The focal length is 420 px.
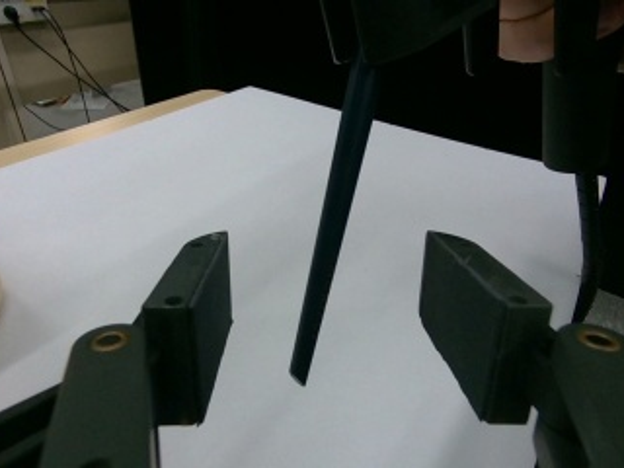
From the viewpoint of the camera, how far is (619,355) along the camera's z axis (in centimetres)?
6.4

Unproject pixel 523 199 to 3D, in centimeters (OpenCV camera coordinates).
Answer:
(20.6, -3.3, 42.1)

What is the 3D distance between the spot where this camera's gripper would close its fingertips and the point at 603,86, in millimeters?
136

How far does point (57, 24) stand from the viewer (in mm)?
1398

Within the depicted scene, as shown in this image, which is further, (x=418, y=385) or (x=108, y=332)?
(x=418, y=385)

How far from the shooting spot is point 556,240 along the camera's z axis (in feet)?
1.199

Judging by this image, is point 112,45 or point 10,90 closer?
point 10,90

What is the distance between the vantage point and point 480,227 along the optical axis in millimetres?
377

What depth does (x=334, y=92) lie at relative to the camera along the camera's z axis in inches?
46.21

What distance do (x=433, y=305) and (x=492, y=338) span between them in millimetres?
27

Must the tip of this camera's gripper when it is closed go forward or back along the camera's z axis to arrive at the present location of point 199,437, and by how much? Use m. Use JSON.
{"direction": "forward", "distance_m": 0.088}

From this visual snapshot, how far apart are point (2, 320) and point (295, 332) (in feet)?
0.589

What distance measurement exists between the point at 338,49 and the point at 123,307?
23.3 centimetres

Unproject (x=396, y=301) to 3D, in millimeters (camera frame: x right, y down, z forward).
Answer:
(58, 46, 293)

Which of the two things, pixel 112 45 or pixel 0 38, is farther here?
pixel 112 45

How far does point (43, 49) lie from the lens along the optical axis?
1.415 m

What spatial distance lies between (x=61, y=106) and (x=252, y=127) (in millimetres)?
1781

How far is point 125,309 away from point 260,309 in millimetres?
86

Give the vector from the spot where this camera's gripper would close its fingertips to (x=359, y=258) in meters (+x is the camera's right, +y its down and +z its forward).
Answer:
(0.032, 0.011, 0.215)

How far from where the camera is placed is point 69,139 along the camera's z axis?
0.519 metres

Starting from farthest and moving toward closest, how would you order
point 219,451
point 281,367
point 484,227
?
point 484,227
point 281,367
point 219,451

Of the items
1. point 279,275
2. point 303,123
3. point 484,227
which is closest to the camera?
point 279,275

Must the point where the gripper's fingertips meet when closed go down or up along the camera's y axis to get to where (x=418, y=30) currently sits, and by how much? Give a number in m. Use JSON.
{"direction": "up", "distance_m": 0.048}

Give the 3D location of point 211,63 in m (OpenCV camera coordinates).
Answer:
(-0.334, -0.566, 1.389)

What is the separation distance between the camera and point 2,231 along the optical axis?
323 mm

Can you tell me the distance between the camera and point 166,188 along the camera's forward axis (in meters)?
0.399

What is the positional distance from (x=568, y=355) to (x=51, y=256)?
33.3 centimetres
